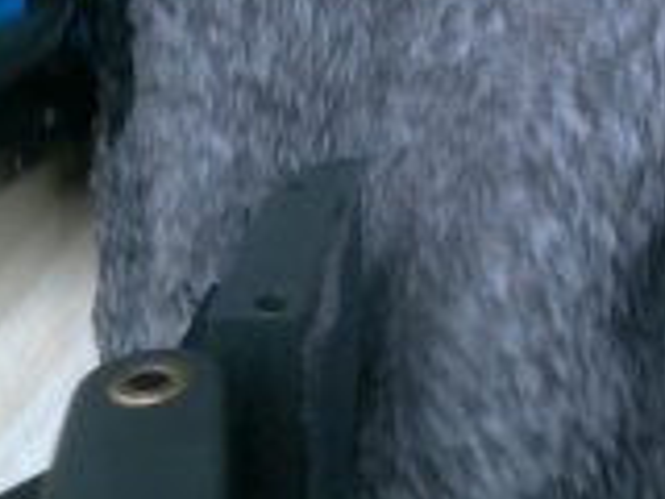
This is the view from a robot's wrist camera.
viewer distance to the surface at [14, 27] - 114 millimetres.
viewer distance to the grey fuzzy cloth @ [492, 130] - 109 millimetres.
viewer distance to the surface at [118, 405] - 68 millimetres.
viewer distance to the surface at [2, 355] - 133 millimetres.
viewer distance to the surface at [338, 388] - 83 millimetres.
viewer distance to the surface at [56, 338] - 132 millimetres.
